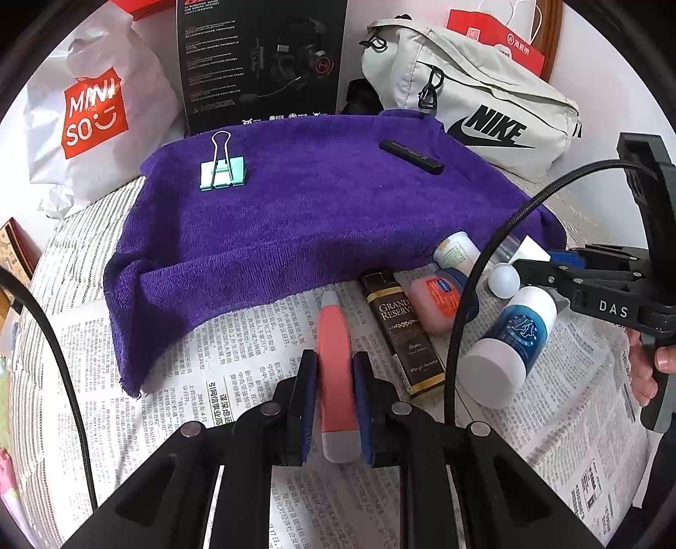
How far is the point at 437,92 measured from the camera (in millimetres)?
236

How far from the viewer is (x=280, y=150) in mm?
245

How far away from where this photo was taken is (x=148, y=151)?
21.7 centimetres

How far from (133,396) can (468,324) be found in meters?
0.194

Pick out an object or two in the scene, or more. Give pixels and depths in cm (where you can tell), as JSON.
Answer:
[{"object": "green binder clip", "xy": [222, 173], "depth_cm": 19.8}, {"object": "dark Grand Reserve box", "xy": [402, 334], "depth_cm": 12.9}, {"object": "purple towel", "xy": [317, 203], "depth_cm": 19.4}, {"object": "blue lid", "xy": [474, 310]}, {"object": "newspaper", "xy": [237, 359], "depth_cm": 12.4}, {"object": "pink tube", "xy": [336, 359], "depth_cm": 11.5}]

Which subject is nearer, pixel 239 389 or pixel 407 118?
pixel 239 389

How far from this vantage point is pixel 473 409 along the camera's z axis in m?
0.113

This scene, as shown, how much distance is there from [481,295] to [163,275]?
0.630 feet

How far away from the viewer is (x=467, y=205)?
216mm

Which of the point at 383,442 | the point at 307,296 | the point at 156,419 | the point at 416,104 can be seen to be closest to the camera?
the point at 383,442

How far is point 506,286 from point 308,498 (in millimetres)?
166

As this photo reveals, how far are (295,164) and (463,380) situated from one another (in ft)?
0.766

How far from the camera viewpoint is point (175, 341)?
0.125 meters

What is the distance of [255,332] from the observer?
134 millimetres

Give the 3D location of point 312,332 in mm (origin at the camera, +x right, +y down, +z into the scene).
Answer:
(-11, 21, 137)

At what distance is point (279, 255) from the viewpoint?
0.120 m

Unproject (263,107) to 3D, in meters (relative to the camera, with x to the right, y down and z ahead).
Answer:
(-0.094, -0.247, 0.270)

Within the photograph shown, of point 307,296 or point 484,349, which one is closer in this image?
point 484,349
